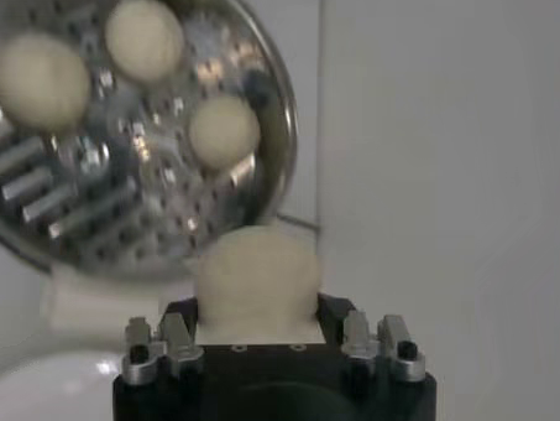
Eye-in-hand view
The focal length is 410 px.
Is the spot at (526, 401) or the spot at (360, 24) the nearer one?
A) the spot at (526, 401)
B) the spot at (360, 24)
A
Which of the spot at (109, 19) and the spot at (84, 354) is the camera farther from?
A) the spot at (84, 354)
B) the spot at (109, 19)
A
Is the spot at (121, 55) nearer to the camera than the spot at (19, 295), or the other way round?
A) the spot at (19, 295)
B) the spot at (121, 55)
B
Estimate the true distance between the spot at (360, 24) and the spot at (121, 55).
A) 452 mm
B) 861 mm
A
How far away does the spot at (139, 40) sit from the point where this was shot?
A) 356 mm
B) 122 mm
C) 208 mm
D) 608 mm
A
